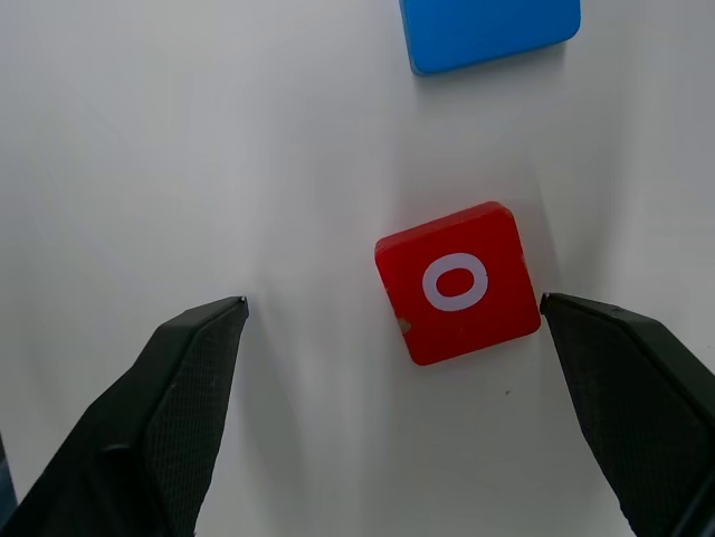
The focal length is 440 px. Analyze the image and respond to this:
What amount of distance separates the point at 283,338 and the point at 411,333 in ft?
0.12

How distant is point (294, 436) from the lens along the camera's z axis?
0.13 metres

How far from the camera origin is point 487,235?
92 millimetres

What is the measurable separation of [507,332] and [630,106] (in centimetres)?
5.6

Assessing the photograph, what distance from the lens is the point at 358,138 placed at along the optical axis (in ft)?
0.33

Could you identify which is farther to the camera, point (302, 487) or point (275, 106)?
point (302, 487)

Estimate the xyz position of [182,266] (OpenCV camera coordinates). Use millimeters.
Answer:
(-43, -1, 111)

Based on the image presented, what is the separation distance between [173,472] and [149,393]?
1.3 centimetres

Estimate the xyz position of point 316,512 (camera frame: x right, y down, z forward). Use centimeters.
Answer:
(-1.1, 7.4, 13.4)

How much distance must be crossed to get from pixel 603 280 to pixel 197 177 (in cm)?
10.2

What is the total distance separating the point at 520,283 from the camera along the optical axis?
95 millimetres

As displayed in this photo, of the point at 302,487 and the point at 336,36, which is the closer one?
the point at 336,36

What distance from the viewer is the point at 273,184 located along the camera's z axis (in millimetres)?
104

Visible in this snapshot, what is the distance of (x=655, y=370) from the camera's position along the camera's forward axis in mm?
65

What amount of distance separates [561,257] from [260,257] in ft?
0.24

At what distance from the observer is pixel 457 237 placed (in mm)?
93

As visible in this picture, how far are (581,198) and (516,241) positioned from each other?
0.93 inches

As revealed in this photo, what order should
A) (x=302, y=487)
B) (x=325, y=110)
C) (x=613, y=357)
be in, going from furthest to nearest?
(x=302, y=487) → (x=325, y=110) → (x=613, y=357)

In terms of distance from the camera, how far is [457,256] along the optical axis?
0.09 m

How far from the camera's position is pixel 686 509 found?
0.202ft

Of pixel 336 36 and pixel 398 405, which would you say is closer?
pixel 336 36

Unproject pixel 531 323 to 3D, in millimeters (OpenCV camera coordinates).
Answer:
(40, 12, 98)

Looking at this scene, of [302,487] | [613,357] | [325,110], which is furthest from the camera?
[302,487]
